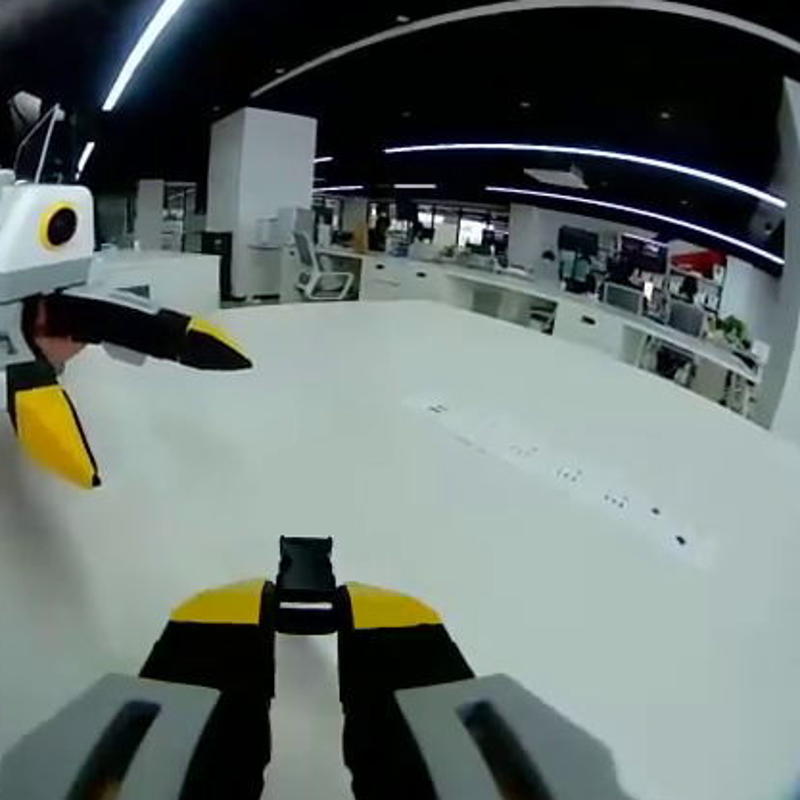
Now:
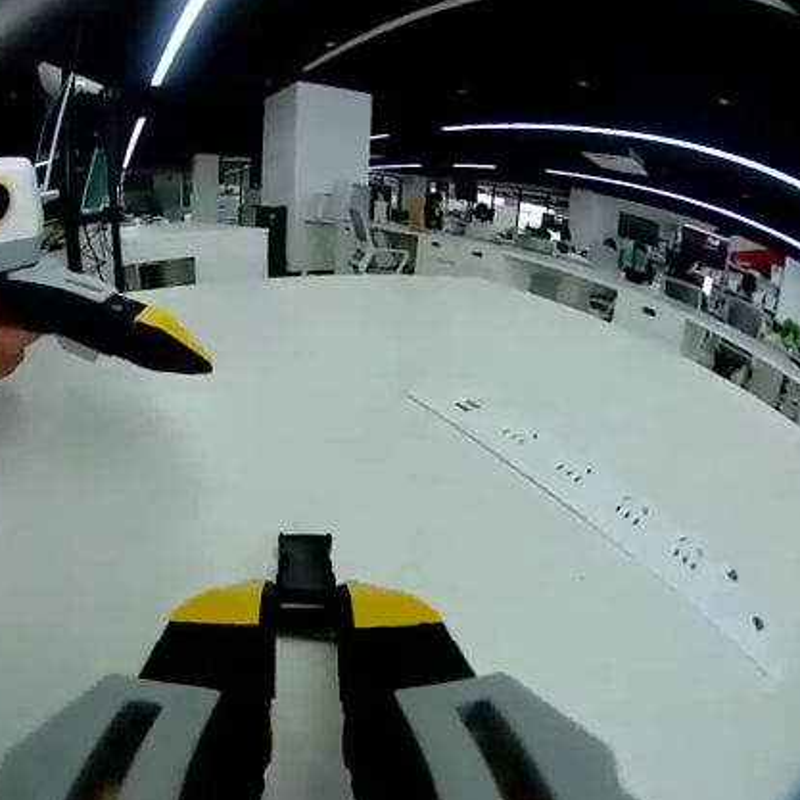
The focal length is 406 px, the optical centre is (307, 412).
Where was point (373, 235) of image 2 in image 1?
[318, 258]
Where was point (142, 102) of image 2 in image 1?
[93, 127]
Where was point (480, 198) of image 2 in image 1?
[420, 218]
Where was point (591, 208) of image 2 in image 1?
[531, 222]
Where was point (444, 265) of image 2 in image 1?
[388, 287]
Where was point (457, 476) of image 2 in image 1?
[441, 457]
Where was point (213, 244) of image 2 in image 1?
[171, 271]
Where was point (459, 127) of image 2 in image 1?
[401, 148]
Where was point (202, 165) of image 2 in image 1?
[146, 191]
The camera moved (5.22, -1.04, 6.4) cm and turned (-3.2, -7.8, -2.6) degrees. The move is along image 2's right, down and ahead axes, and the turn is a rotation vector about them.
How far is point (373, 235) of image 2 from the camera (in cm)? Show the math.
Same point in image 1: (318, 258)
Lens distortion: too large to triangulate
Depth ≈ 320.4 cm
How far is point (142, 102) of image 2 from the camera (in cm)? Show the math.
Same point in image 1: (93, 127)
Lens distortion: too large to triangulate
Depth ≈ 393.6 cm
